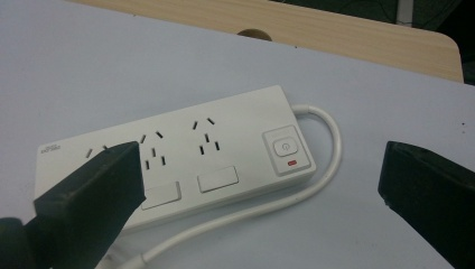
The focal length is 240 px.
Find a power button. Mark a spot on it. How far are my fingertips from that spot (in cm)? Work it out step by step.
Where the fingertips would meet: pixel (256, 148), depth ≈ 11.2 cm
Power button: pixel (286, 148), depth ≈ 19.1 cm
Ahead = object depth - fingertip depth = 19.1 - 11.2 = 7.9 cm
Right of the fingertips ≈ 3.0 cm
Down from the fingertips ≈ 0.5 cm
Total distance = √(ahead² + right² + down²) = √(7.9² + 3.0² + 0.5²) = 8.5 cm
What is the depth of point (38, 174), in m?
0.190
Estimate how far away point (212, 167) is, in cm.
18.8
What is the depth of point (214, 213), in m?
0.197
